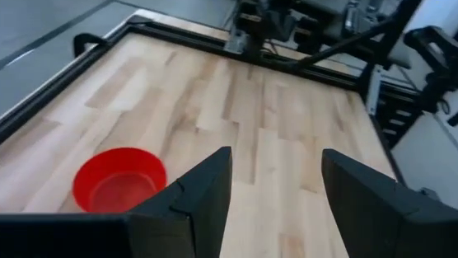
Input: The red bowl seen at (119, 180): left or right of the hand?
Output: left
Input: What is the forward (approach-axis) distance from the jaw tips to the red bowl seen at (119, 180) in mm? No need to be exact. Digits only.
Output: 239
